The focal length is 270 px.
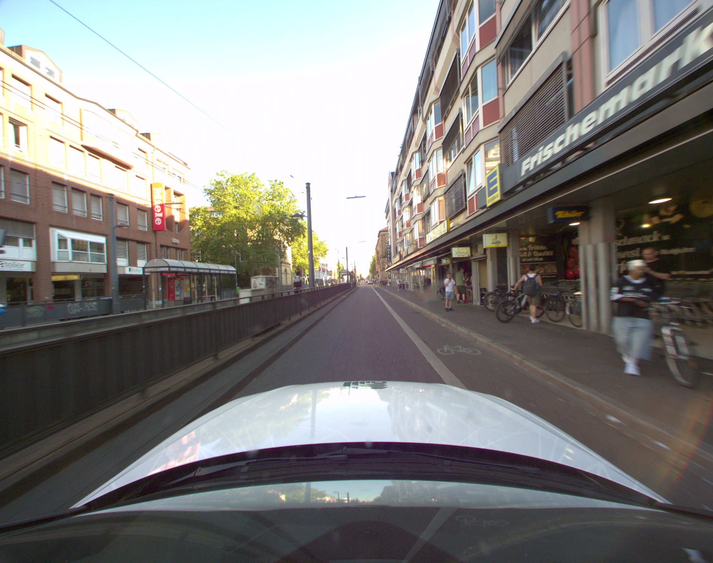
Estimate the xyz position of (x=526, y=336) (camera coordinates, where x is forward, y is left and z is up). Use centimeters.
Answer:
(607, -375, -127)

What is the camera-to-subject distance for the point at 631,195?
6.02 m

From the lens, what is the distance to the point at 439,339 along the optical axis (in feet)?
22.0

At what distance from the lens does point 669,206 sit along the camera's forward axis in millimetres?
7147

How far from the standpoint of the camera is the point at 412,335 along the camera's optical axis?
723 cm

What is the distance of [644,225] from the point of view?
7.79m

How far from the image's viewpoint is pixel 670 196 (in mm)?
6256

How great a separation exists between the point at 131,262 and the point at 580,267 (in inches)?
1326

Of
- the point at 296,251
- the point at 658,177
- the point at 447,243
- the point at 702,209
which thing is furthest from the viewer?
the point at 296,251

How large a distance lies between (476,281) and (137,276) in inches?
1425

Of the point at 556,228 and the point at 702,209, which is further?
the point at 556,228

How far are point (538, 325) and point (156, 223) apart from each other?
1350 inches

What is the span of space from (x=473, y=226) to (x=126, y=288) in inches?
1612

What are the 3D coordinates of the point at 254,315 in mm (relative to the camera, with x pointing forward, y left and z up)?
(5911, 2365, -771)

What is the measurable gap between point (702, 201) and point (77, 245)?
123 ft

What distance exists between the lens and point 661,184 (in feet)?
17.2

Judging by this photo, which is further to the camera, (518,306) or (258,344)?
(518,306)

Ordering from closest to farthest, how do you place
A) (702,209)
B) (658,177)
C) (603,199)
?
(658,177) → (603,199) → (702,209)

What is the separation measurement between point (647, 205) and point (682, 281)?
2.18m

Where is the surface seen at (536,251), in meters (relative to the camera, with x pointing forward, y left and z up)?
(11.10, -7.28, 1.15)

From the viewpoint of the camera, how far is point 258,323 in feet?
20.3

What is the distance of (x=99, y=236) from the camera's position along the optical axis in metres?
22.8
